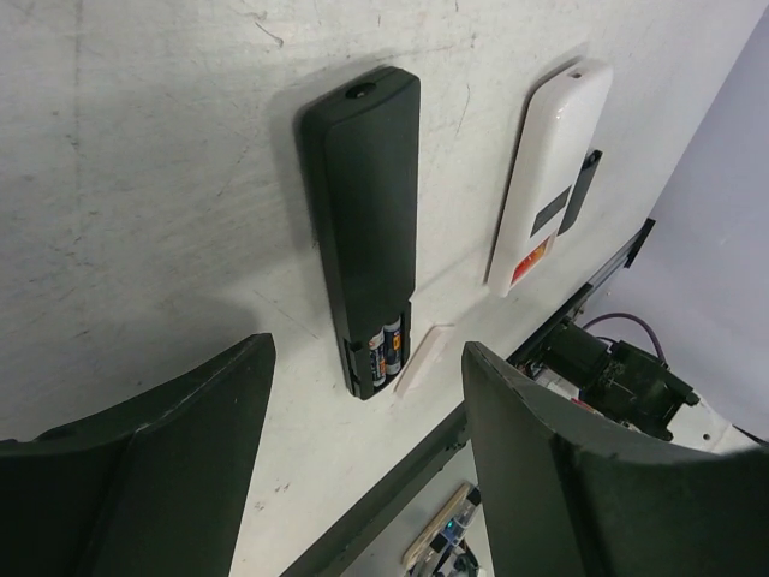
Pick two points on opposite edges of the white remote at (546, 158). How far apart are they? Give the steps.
Physical size: about 13.2 cm
Endpoints: (499, 294), (581, 60)
Size in the image = sqrt((581 - 499)^2 + (294 - 60)^2) = 248 px
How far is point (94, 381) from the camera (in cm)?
11.7
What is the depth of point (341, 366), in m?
0.21
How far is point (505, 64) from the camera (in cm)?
17.9
